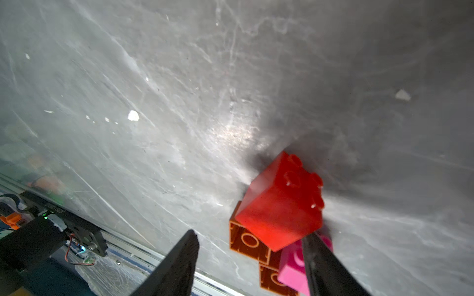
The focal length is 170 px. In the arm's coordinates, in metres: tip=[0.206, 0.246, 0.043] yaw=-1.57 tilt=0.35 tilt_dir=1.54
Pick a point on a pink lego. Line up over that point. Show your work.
Pink lego: at (292, 274)
Going straight down, the gripper lands at: (253, 234)
Error right in the image ≈ 0.025 m
Error up in the image ≈ -0.024 m
Image right, in the arm's axes = (cos(yaw), sin(yaw)) = (cos(-1.57), sin(-1.57)) = (0.001, -1.000)
Image up, in the arm's axes = (-sin(yaw), cos(yaw)) = (1.000, 0.001)
Move = error right × image right + error up × image up = 0.025 × (0.001, -1.000) + (-0.024) × (1.000, 0.001) = (-0.024, -0.025) m
New position = tip + move = (0.206, 0.246) + (-0.024, -0.025) = (0.182, 0.221) m
Distance to move = √((-0.024)² + (-0.025)²) = 0.035 m
Already lined up (within 0.02 m)? 0.035 ≥ 0.02, so no
